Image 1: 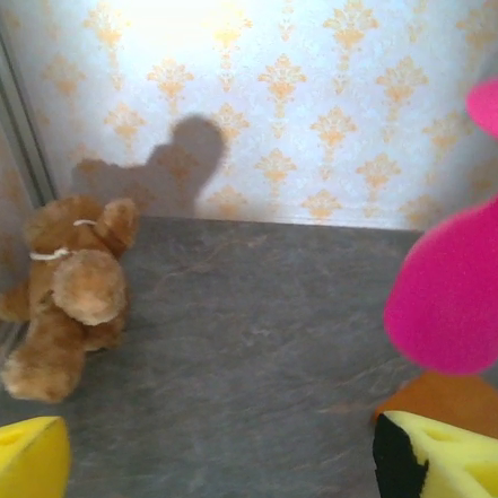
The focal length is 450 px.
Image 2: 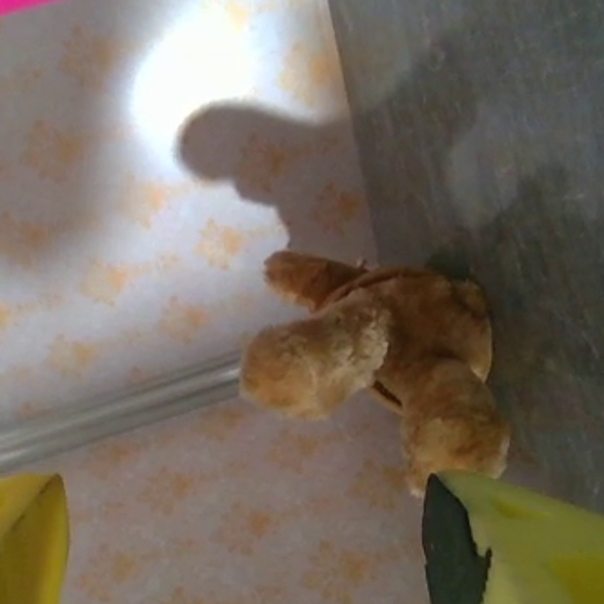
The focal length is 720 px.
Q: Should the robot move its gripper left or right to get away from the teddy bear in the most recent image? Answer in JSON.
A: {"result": "left"}
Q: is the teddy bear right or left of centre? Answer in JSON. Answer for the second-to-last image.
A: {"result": "left"}
